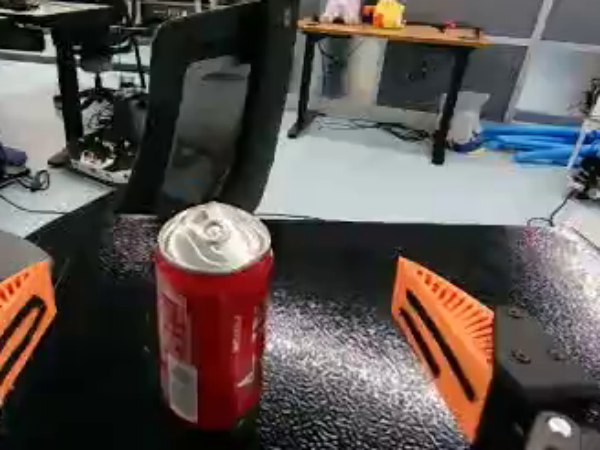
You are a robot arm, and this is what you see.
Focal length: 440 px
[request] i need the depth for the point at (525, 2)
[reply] 2.66 m
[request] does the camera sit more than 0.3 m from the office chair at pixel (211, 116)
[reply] yes
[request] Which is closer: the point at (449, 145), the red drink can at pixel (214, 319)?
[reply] the red drink can at pixel (214, 319)
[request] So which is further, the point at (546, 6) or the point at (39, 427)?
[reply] the point at (546, 6)
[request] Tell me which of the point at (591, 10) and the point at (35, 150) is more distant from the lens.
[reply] the point at (591, 10)
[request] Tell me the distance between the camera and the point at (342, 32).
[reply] 2.41 m
